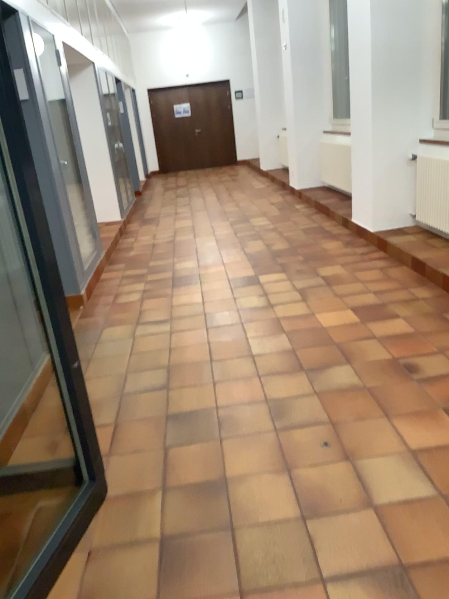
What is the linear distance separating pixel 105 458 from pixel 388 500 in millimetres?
1151

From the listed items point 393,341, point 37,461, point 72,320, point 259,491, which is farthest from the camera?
point 72,320

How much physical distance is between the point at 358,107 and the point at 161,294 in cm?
266

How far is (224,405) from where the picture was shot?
2471 millimetres

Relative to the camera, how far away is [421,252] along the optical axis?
13.8 feet

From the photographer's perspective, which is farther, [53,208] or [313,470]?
[53,208]

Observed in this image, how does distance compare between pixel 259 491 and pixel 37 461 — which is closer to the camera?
pixel 259 491

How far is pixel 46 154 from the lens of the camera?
3674mm

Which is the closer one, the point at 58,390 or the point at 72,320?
the point at 58,390

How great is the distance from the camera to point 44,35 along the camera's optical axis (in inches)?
151

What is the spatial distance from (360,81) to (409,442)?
372 centimetres

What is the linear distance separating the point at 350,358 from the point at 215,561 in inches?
57.7

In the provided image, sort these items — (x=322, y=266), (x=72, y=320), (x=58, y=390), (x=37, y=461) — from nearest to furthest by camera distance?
(x=58, y=390) < (x=37, y=461) < (x=72, y=320) < (x=322, y=266)

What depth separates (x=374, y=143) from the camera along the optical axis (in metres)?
4.61

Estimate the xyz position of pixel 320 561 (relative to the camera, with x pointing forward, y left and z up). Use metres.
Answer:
(1.57, -0.30, -0.84)

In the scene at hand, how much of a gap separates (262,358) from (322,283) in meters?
1.27

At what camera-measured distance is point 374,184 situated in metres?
4.73

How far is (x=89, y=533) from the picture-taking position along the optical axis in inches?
70.2

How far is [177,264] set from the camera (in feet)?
15.8

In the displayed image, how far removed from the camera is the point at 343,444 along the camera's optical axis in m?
2.07

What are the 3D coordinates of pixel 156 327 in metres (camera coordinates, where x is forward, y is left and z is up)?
(3.51, 0.47, -0.24)

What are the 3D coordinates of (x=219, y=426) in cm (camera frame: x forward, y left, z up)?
(231, 2, -61)

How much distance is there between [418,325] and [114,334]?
2.00 meters
